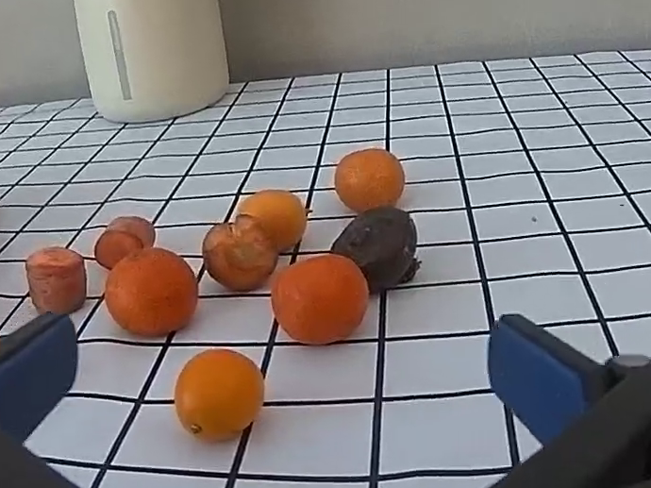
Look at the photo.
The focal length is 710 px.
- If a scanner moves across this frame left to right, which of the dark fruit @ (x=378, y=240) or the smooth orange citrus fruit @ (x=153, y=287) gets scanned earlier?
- The smooth orange citrus fruit
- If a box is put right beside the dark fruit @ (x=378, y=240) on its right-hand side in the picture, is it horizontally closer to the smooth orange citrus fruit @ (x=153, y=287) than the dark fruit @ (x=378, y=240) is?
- No
